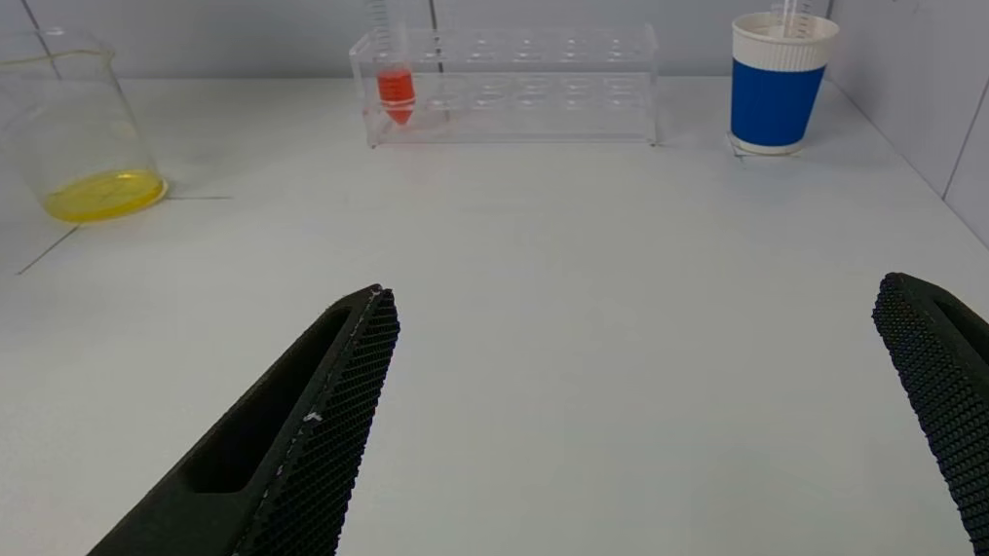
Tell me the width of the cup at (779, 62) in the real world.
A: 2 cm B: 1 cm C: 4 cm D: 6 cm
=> D: 6 cm
